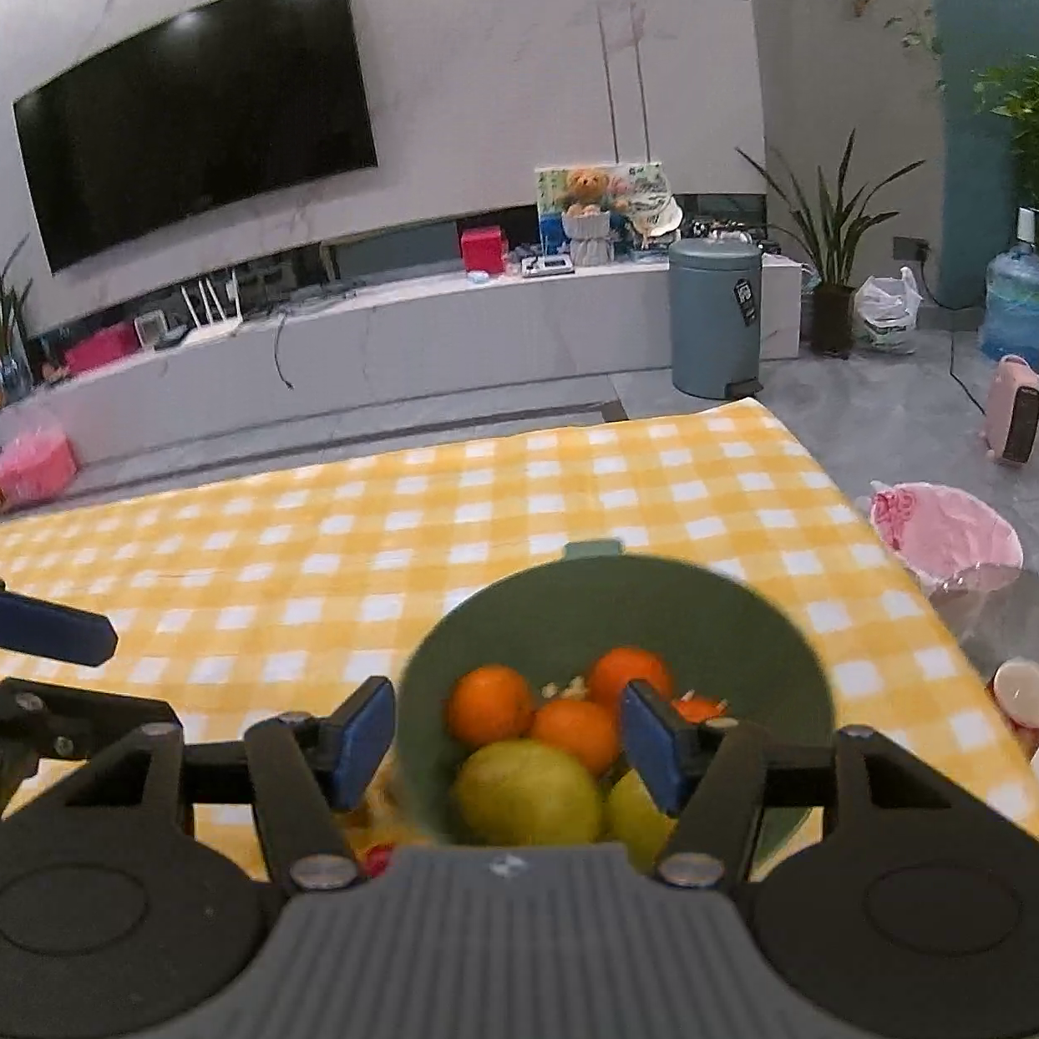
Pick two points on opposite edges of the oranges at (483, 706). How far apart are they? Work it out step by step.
Actual span ≈ 4.5 cm
Edge pixels: (445, 718), (531, 693)
Span in the image = √((531 − 445)² + (718 − 693)²) = 90 px
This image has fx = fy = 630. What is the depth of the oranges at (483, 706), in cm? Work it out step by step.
Depth = focal length × actual span / span in the image = 630 × 4.5 / 90 = 31.5 cm
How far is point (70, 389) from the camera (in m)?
1.67
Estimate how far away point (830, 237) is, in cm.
154.1
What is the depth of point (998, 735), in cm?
27.5
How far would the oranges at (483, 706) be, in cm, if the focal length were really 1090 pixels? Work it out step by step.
Depth = focal length × actual span / span in the image = 1090 × 4.5 / 90 = 54.5 cm
